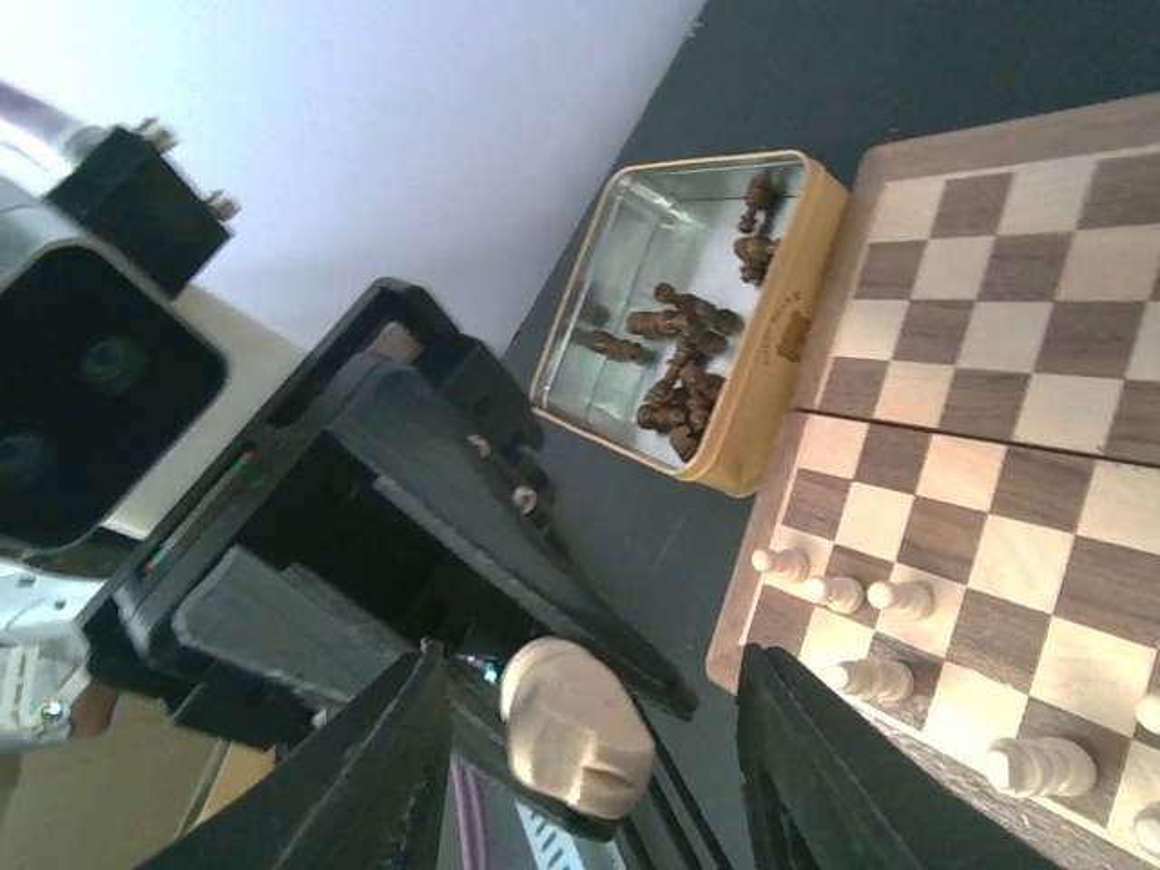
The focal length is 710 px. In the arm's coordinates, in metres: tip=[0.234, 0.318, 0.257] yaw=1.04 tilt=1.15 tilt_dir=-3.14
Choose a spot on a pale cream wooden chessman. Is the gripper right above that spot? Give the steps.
Pale cream wooden chessman: pixel (582, 747)
Going straight down, the gripper lands at: (630, 688)
Gap right in the picture ≈ -0.004 m
Gap up in the picture ≈ -0.008 m
Picture right, in the arm's axes = (cos(yaw), sin(yaw)) = (cos(1.04), sin(1.04)) = (0.506, 0.862)
Picture up, in the arm's axes = (-sin(yaw), cos(yaw)) = (-0.862, 0.506)
Move = gap right * picture right + gap up * picture up = -0.004 * (0.506, 0.862) + (-0.008) * (-0.862, 0.506) = (0.005, -0.007) m
Target = tip + move = (0.234, 0.318) + (0.005, -0.007) = (0.239, 0.311) m
Distance to move = sqrt(0.005^2 + (-0.007)^2) = 0.009 m
Lined up (within 0.02 m)? 0.009 < 0.02, so yes
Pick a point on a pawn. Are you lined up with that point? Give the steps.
Pawn: pixel (1044, 765)
Going straight down, the gripper lands at: (630, 688)
Gap right in the picture ≈ -0.012 m (measured parallel to the ground, though from here the point appears right of the landing spot)
Gap up in the picture ≈ -0.008 m
Picture right, in the arm's axes = (cos(yaw), sin(yaw)) = (cos(1.04), sin(1.04)) = (0.506, 0.862)
Picture up, in the arm's axes = (-sin(yaw), cos(yaw)) = (-0.862, 0.506)
Move = gap right * picture right + gap up * picture up = -0.012 * (0.506, 0.862) + (-0.008) * (-0.862, 0.506) = (0.001, -0.014) m
Target = tip + move = (0.234, 0.318) + (0.001, -0.014) = (0.235, 0.304) m
Distance to move = sqrt(0.001^2 + (-0.014)^2) = 0.014 m
Lined up (within 0.02 m)? 0.014 < 0.02, so yes
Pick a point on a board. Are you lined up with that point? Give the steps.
Board: pixel (1034, 544)
Going straight down, the gripper lands at: (630, 688)
Gap right in the picture ≈ -0.008 m (measured parallel to the ground, though from here the point appears right of the landing spot)
Gap up in the picture ≈ 0.066 m
Picture right, in the arm's axes = (cos(yaw), sin(yaw)) = (cos(1.04), sin(1.04)) = (0.506, 0.862)
Picture up, in the arm's axes = (-sin(yaw), cos(yaw)) = (-0.862, 0.506)
Move = gap right * picture right + gap up * picture up = -0.008 * (0.506, 0.862) + 0.066 * (-0.862, 0.506) = (-0.061, 0.027) m
Target = tip + move = (0.234, 0.318) + (-0.061, 0.027) = (0.173, 0.345) m
Distance to move = sqrt((-0.061)^2 + 0.027^2) = 0.067 m
Lined up (within 0.02 m)? 0.067 >= 0.02, so no
